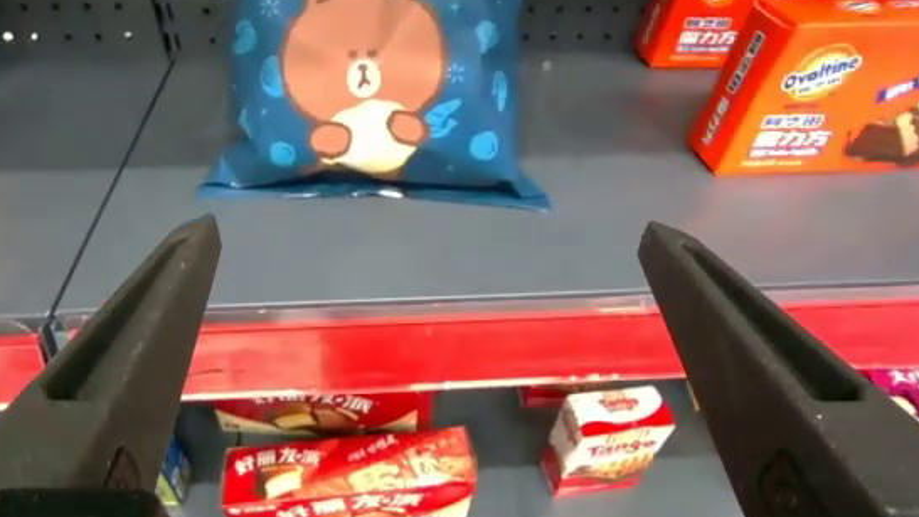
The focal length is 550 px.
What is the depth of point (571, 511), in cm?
57.1
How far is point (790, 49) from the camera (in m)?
0.283
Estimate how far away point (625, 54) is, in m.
0.466
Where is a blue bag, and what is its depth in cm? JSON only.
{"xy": [376, 39], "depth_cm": 27.6}
